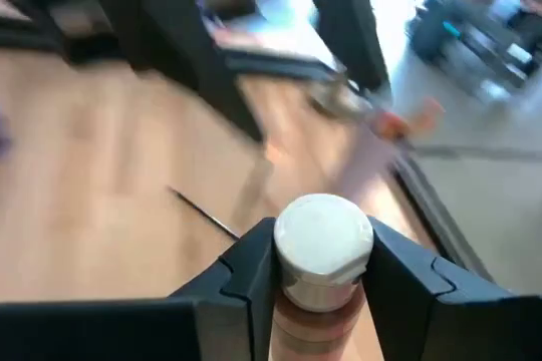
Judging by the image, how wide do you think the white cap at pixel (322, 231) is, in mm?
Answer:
26 mm wide.
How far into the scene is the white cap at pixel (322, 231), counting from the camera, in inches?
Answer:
3.4 in, roughly.
